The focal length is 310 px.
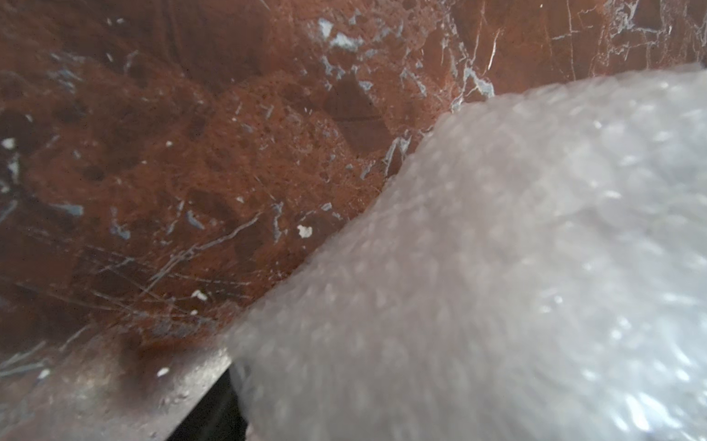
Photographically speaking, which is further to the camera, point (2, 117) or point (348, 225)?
point (348, 225)

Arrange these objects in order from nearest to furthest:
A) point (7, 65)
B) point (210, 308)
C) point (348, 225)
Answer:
point (7, 65)
point (210, 308)
point (348, 225)

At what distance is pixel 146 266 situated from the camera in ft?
0.316

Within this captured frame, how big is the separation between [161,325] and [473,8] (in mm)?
182

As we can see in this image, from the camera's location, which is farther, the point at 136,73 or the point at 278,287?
the point at 278,287

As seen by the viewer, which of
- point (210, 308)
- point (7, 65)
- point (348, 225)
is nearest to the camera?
point (7, 65)

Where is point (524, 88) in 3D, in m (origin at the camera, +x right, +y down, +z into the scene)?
(0.095, -0.069, 0.171)

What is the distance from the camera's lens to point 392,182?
13.6 centimetres

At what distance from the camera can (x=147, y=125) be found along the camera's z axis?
0.090m

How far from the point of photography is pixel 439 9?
0.135 metres

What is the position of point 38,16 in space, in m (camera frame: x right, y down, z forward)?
(-0.083, -0.051, 0.075)

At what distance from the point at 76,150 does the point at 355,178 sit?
9.1cm

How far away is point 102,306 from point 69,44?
0.071 meters

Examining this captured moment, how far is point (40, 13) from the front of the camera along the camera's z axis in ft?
0.245

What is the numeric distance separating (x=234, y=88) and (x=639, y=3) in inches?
11.36

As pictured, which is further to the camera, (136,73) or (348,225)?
(348,225)

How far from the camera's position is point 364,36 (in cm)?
12.0

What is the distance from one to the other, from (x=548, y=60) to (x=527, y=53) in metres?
0.020

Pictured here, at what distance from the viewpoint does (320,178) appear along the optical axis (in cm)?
12.0

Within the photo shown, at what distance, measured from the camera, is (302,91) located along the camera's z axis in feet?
0.366

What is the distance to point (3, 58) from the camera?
0.073 m

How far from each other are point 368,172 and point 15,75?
0.365ft

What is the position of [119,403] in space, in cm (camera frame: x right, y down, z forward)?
(-7.4, 5.4, 9.9)
